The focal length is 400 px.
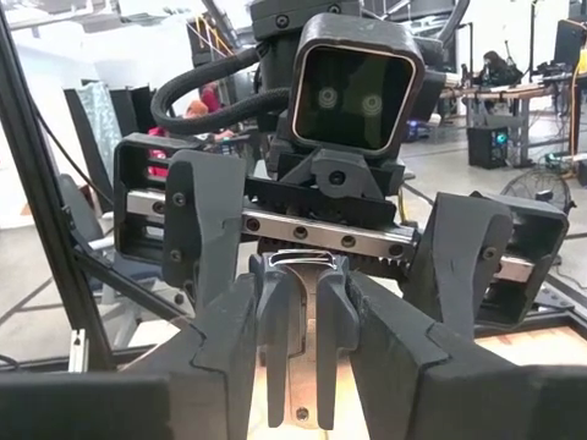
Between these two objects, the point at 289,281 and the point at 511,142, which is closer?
the point at 289,281

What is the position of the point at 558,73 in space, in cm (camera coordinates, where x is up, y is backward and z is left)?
(137.6, -391.2, -248.4)

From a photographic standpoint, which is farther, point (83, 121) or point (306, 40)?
point (83, 121)

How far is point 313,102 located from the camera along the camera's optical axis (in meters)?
0.17

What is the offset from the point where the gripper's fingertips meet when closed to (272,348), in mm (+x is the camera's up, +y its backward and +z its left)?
(-15, 6, 8)

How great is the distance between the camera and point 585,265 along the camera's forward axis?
251.9cm

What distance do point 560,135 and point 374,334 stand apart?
534.1 cm

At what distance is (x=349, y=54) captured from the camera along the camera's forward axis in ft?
0.51

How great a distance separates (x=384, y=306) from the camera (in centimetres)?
8.4

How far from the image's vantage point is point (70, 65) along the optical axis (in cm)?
488.3

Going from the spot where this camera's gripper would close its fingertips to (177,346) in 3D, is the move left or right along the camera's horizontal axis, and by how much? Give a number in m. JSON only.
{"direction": "left", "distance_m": 0.021}

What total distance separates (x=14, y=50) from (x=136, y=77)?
524.3 centimetres

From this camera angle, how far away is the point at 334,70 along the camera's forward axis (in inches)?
6.25

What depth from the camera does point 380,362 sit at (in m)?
0.08

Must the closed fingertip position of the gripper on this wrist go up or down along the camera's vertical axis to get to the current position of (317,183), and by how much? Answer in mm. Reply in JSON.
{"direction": "up", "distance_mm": 34}

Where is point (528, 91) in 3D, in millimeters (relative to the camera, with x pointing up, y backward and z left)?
(1395, -4469, -2535)

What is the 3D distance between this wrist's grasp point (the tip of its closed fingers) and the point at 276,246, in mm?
60

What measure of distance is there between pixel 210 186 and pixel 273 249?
4.2 cm

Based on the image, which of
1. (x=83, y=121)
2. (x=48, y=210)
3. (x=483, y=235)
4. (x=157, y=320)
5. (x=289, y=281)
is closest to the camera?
(x=289, y=281)

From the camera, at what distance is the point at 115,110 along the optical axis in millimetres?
5196

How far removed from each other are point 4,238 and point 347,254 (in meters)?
5.91

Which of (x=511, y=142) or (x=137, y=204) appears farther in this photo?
(x=511, y=142)

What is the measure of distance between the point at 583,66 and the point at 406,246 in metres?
4.59

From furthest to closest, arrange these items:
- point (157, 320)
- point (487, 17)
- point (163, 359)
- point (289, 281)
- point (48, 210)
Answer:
1. point (487, 17)
2. point (157, 320)
3. point (48, 210)
4. point (289, 281)
5. point (163, 359)

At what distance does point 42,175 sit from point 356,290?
1.784 feet

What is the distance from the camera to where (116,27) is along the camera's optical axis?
4.93m

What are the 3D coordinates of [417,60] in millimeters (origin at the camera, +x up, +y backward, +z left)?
(61, -155, -47)
